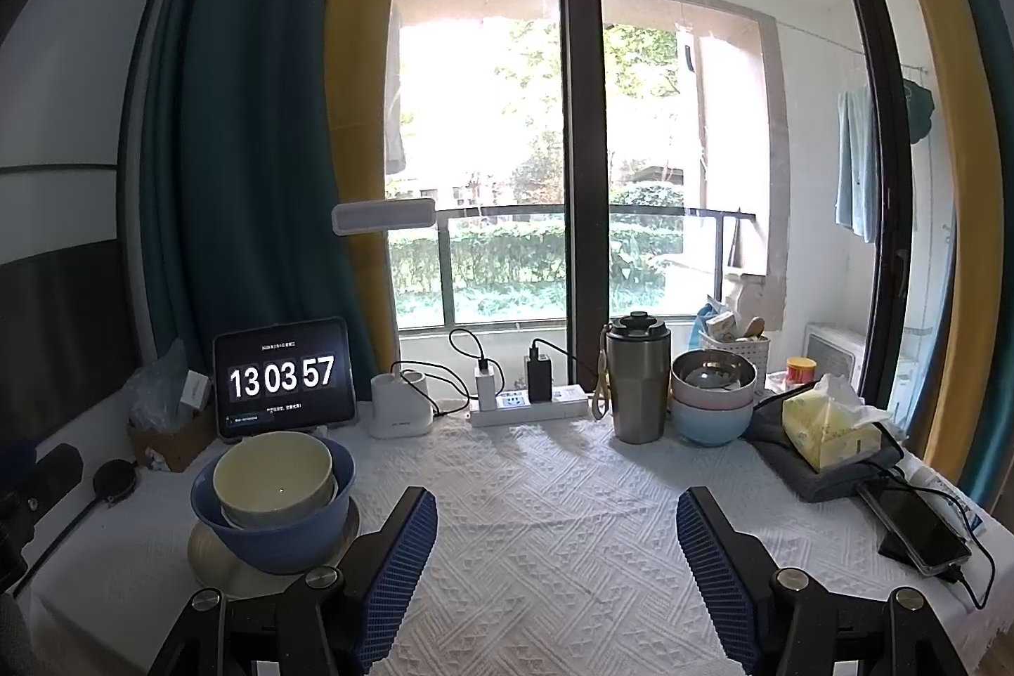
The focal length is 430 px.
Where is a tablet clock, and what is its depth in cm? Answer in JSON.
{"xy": [284, 378], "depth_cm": 60.1}
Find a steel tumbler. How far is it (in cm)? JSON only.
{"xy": [638, 380], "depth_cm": 55.9}
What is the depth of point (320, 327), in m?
0.640
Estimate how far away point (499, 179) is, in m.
1.962
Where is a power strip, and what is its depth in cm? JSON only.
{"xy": [528, 409], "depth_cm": 66.5}
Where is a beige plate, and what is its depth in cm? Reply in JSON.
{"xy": [213, 563], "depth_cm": 29.0}
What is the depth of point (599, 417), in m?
0.620
